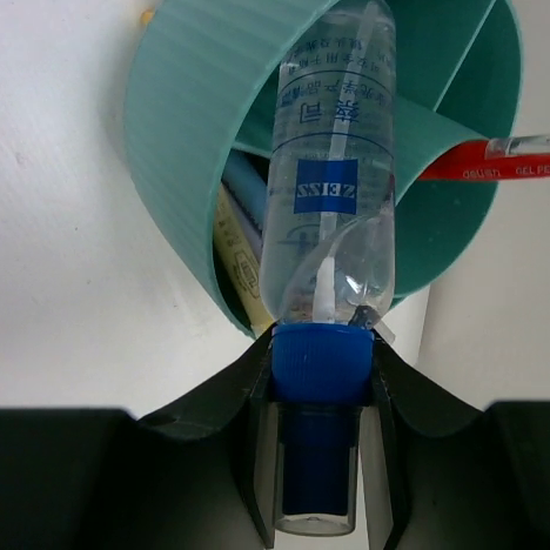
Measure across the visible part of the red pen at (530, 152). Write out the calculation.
True size ≈ 1.1 cm
Endpoints: (529, 136), (533, 177)
Apparent size = √((533 − 529)² + (177 − 136)²) = 41 px
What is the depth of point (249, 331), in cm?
16.4
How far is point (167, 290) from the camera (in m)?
0.254
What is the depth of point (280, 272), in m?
0.115
